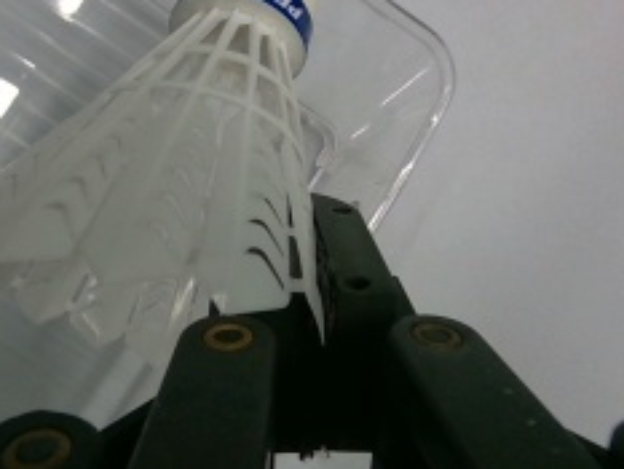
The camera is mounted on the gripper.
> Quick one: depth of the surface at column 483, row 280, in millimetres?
210
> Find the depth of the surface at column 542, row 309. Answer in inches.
8.5
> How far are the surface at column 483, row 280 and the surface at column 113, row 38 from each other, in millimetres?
148
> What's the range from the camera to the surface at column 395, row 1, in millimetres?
203
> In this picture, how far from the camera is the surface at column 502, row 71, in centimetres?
21.3
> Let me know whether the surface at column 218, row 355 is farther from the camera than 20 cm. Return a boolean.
false
